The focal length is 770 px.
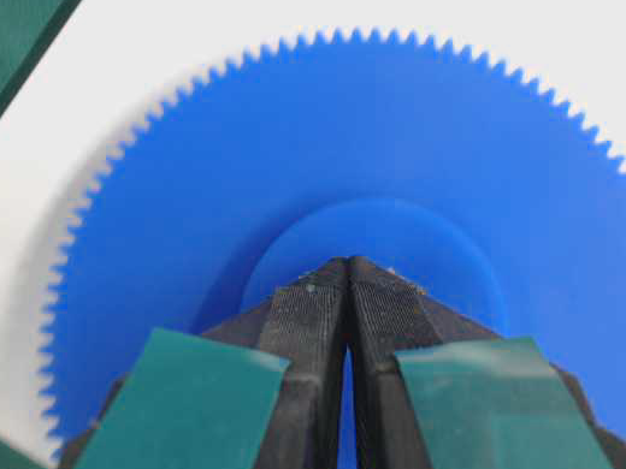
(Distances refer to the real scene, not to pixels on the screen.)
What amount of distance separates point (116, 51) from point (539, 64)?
0.099 m

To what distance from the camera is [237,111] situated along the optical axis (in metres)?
0.151

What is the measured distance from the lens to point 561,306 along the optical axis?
163 millimetres

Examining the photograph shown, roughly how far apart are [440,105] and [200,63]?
57mm

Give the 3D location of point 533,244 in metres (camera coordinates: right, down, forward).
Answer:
(0.044, 0.002, 0.151)

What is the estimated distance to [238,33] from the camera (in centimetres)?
18.2

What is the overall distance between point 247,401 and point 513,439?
0.026 metres

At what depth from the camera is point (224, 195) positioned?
0.149 m

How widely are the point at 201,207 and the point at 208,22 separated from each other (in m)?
0.057

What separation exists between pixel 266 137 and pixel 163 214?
2.5 centimetres

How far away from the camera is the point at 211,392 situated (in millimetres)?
77

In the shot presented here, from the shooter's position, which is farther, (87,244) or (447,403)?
(87,244)

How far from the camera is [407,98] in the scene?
0.547 feet

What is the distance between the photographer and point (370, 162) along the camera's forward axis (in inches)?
6.33

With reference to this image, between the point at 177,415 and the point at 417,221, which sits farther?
the point at 417,221

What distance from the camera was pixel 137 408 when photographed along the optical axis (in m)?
0.074

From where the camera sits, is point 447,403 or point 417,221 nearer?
point 447,403

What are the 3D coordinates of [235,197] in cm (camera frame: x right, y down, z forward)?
(-1.5, -0.7, 14.9)

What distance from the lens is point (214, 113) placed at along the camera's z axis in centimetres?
15.1

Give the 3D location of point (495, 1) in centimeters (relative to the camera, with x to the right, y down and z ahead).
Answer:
(4.4, -5.6, 18.4)

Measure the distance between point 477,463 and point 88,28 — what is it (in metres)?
0.152
